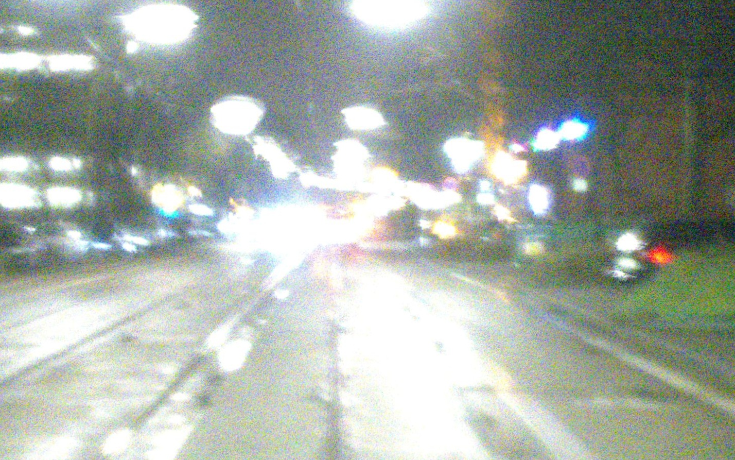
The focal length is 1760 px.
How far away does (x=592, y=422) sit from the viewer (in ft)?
42.9

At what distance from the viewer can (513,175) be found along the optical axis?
7001 cm

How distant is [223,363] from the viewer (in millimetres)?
17775

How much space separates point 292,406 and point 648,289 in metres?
11.9

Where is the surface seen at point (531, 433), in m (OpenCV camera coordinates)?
(1.17, 1.44, 12.52)

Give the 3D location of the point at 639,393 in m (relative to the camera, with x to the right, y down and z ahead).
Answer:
(2.34, 1.39, 15.18)

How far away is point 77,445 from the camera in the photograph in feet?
37.5

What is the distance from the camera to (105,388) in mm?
14905

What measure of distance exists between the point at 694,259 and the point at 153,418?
1364 cm

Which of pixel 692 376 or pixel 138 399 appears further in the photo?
pixel 692 376

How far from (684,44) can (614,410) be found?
23.5 m

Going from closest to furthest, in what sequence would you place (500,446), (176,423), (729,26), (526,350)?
1. (500,446)
2. (176,423)
3. (526,350)
4. (729,26)

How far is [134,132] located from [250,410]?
66543 mm

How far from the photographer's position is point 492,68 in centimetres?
6157

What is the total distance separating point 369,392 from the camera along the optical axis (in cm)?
1484

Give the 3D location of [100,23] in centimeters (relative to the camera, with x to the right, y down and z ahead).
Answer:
(-967, -742, 6381)

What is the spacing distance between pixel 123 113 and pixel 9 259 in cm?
2001

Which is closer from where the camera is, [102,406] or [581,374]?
[102,406]

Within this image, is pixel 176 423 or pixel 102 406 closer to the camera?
pixel 176 423

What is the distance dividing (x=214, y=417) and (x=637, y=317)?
39.4ft

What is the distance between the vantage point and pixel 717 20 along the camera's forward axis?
38.0m

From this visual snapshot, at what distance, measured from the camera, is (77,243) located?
59143mm

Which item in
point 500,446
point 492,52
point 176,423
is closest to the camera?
point 500,446
